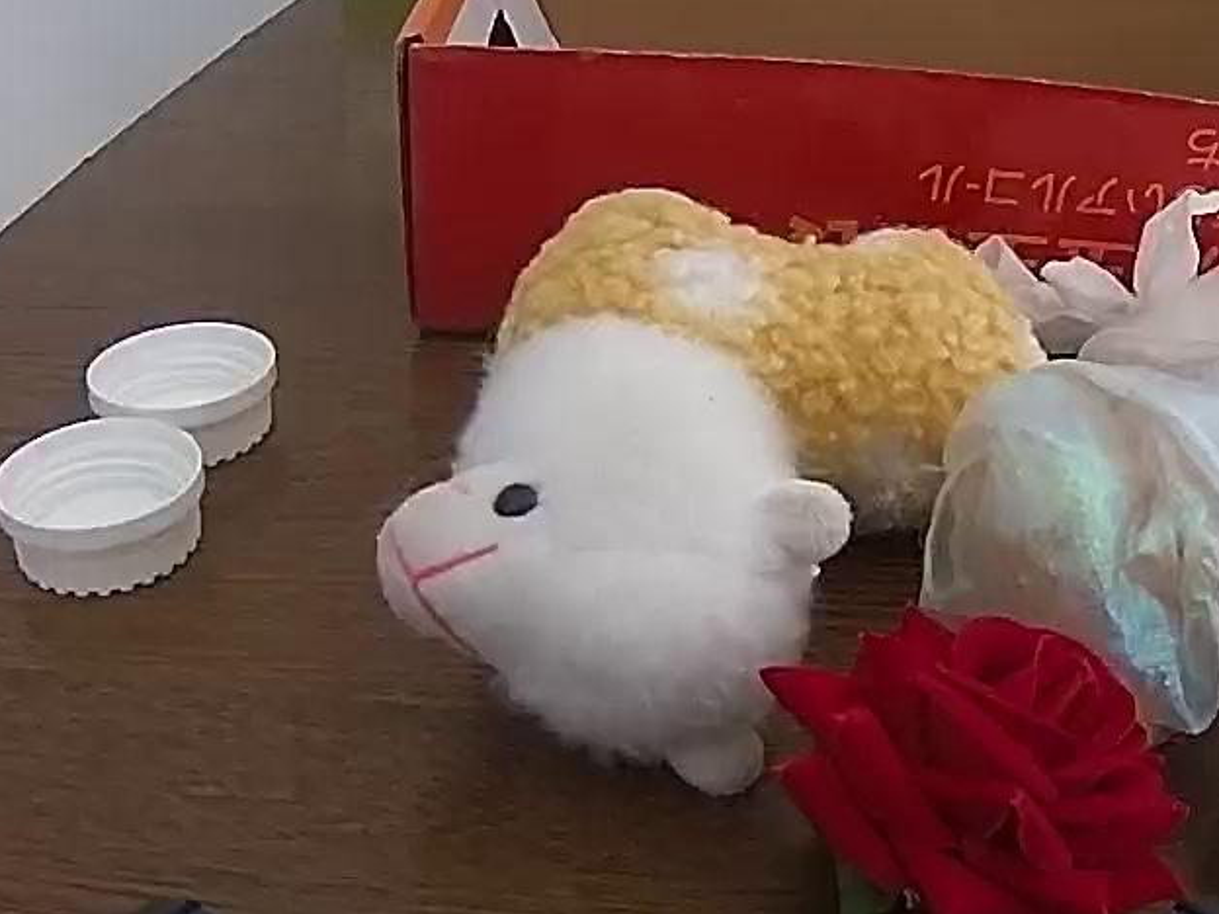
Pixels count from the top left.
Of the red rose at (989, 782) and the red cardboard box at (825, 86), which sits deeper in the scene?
The red cardboard box

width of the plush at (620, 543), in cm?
6.1 cm

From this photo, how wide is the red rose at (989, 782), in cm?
4.9 cm

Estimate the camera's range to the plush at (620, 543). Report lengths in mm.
200 mm

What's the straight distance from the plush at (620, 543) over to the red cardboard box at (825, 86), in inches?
6.1 in

